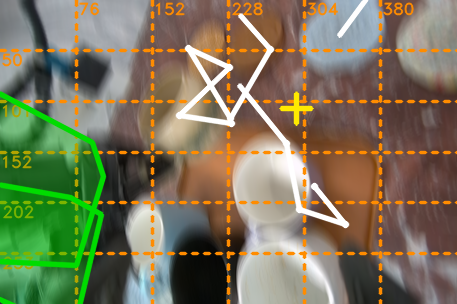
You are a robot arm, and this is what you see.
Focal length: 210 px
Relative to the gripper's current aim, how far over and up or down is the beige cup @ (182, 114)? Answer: That's 0.050 m to the left and 0.003 m up.
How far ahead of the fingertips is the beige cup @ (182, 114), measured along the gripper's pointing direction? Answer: I'd say 0.142 m.
